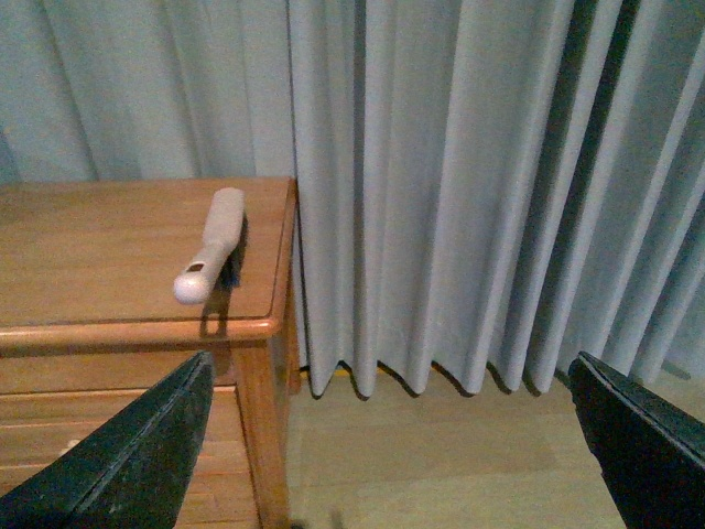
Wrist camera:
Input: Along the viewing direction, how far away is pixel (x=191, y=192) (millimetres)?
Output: Around 644 mm
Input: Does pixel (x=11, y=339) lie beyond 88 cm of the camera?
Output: No
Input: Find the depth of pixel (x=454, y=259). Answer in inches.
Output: Around 34.9 in
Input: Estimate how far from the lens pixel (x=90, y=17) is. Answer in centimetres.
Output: Around 62.2 cm
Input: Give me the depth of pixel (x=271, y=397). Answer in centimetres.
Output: Around 47.5 cm
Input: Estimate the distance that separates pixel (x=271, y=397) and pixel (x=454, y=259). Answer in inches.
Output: Around 20.8 in
